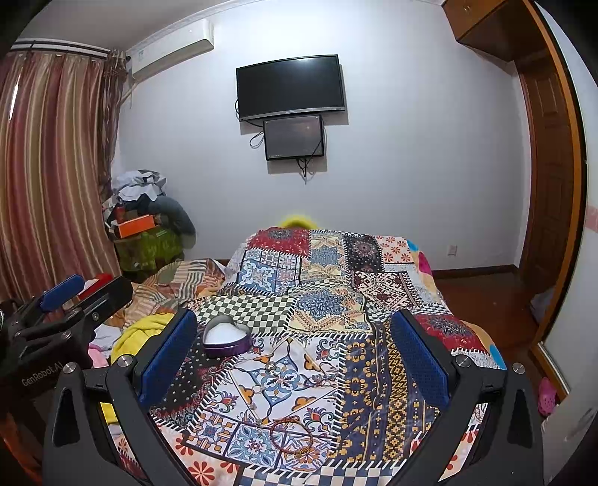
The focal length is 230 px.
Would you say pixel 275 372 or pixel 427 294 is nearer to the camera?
pixel 275 372

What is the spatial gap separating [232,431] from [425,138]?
70.73 inches

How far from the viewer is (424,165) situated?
137.4 cm

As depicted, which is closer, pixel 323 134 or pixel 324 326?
pixel 324 326

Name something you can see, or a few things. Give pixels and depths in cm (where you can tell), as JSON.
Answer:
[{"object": "quilt", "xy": [374, 393], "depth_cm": 28.4}, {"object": "red bead bracelet", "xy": [292, 434]}]

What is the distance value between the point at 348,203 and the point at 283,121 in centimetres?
71.8

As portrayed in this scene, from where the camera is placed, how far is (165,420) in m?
0.24

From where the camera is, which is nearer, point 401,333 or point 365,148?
point 401,333

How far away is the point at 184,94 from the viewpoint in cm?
143.3

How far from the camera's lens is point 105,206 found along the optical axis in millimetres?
1488

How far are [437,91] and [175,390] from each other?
2059 millimetres

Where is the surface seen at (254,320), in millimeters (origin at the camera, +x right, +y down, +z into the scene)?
(-81, 159, 482)

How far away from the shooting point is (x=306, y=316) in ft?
1.57

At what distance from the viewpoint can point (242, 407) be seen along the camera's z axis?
0.943ft

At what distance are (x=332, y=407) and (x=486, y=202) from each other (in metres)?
1.95

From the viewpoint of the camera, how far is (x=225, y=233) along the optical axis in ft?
5.89

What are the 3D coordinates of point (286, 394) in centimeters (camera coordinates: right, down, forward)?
(-0.9, 23.2, 31.2)

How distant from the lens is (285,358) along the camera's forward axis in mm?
388
